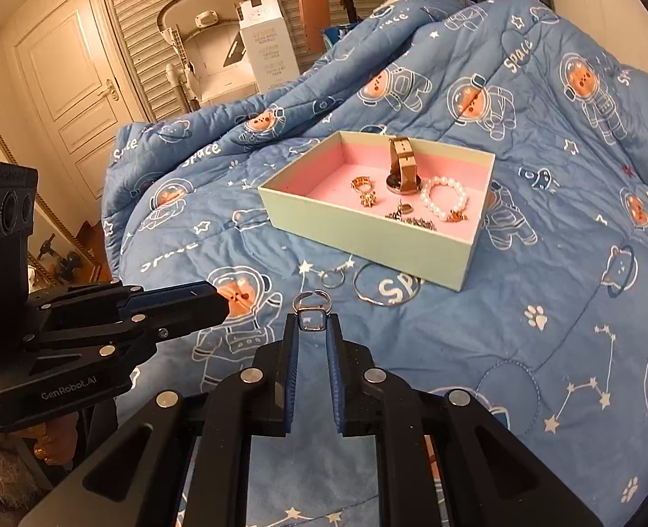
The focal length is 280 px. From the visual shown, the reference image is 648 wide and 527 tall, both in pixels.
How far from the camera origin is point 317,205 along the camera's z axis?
0.220m

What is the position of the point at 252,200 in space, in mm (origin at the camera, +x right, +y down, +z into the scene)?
(-87, -77, 326)

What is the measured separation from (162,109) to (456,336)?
1.651 m

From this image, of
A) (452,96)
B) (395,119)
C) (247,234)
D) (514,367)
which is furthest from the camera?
(395,119)

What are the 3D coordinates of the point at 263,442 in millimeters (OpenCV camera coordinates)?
(-35, 109, 139)

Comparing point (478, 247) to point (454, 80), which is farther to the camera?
point (454, 80)

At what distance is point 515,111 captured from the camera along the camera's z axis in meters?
0.271

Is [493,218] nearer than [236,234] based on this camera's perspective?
Yes

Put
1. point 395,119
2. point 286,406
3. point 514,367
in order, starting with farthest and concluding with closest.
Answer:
point 395,119 → point 514,367 → point 286,406

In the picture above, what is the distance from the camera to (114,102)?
1354 mm

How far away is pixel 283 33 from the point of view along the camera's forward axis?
0.495 metres

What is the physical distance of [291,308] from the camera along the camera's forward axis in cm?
21.1

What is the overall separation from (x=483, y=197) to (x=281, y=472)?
233 millimetres

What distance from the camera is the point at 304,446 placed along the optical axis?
0.452ft

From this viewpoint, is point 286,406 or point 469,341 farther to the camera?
point 469,341

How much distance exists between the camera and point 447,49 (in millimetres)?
269

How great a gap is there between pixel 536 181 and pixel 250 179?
37.8 cm

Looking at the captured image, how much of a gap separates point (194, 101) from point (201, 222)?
1193mm

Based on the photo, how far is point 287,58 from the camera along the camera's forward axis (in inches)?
21.46

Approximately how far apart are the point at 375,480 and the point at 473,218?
235mm

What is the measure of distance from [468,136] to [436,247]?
24.6 cm

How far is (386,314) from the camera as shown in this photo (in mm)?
194

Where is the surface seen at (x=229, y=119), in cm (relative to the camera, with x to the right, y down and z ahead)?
(-15.9, -24.4, 40.6)
